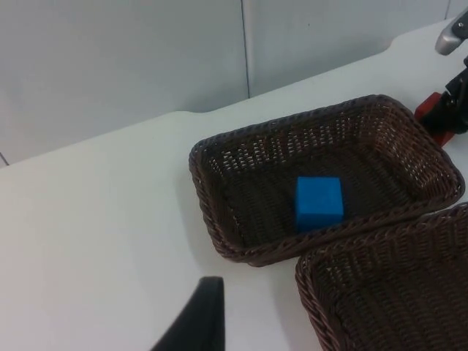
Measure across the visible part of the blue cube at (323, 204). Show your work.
Physical size: about 5.2 cm
Endpoints: (295, 204), (342, 204)
Apparent size = 342 - 295 = 47 px
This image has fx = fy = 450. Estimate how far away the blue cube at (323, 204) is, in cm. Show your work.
Depth = focal length * physical size / apparent size = 450 * 5.2 / 47 = 49.8 cm
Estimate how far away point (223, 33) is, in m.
0.67
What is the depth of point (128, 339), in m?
0.49
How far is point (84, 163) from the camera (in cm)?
66.9
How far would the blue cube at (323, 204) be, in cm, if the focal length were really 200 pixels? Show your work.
Depth = focal length * physical size / apparent size = 200 * 5.2 / 47 = 22.1 cm
